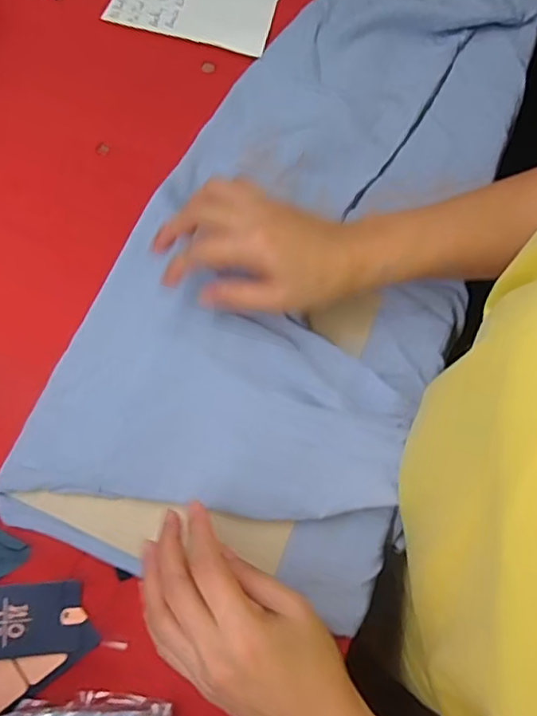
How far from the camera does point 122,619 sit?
0.36 metres

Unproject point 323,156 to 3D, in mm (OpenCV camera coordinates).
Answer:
(43, -167, 456)

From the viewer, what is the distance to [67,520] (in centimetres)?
36.5

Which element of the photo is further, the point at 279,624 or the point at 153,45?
the point at 153,45

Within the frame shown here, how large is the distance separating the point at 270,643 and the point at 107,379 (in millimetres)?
204

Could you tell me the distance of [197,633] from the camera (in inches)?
11.18

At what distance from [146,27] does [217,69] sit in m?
0.08

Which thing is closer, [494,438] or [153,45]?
[494,438]

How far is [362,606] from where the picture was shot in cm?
37.6

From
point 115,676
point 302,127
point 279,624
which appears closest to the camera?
point 279,624

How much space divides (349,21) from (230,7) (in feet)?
0.36

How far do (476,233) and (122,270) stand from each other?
24.5 cm

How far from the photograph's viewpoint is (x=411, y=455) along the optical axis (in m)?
0.38

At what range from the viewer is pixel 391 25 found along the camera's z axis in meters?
0.49

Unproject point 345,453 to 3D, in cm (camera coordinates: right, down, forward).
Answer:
(5.1, 6.6, 38.0)

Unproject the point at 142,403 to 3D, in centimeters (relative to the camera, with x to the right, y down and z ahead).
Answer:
(-9.2, 3.3, 38.0)

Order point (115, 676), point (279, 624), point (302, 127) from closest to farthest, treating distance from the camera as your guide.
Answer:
point (279, 624)
point (115, 676)
point (302, 127)

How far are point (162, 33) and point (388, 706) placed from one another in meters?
0.72

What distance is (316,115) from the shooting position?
18.16 inches

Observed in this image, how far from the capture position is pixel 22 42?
469 mm

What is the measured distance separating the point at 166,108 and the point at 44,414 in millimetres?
284

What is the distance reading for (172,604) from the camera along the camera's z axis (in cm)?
29.1
